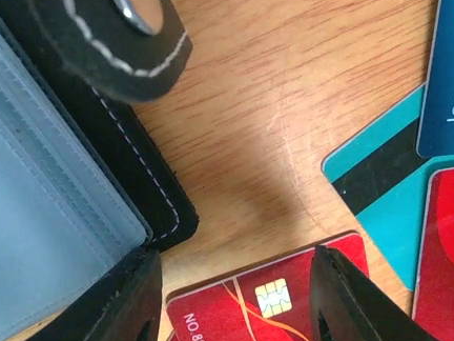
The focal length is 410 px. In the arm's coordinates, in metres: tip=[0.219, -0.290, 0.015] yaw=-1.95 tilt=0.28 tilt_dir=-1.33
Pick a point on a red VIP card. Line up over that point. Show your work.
Red VIP card: at (242, 326)
Where the gripper would land: (229, 252)
Offset right in the picture ≈ 0.004 m
Offset up in the picture ≈ -0.023 m
Picture right, in the arm's axes = (cos(yaw), sin(yaw)) = (cos(-1.95), sin(-1.95)) = (-0.370, -0.929)
Picture up, in the arm's axes = (-sin(yaw), cos(yaw)) = (0.929, -0.370)
Move = offset right * picture right + offset up * picture up = 0.004 * (-0.370, -0.929) + (-0.023) * (0.929, -0.370) = (-0.023, 0.005) m
New position = tip + move = (0.219, -0.290) + (-0.023, 0.005) = (0.196, -0.285) m
Distance to move = sqrt((-0.023)^2 + 0.005^2) = 0.024 m
Lined up before the move (within 0.02 m)? 0.024 >= 0.02, so no
